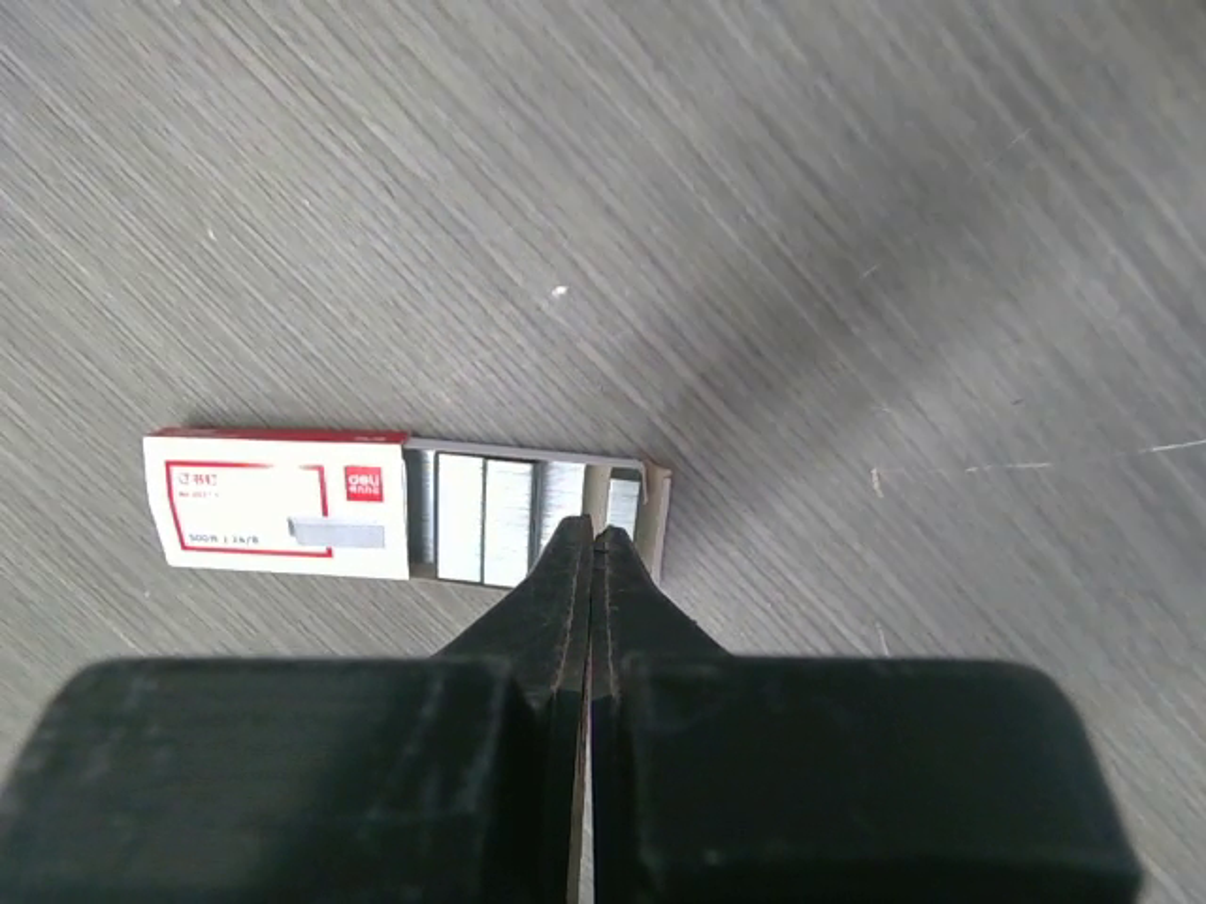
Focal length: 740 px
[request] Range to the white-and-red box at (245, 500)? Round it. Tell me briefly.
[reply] 19 centimeters, roughly.
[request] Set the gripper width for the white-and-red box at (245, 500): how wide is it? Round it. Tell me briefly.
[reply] roughly 4 centimeters
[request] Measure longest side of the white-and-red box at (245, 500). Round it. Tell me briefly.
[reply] 7 centimeters.
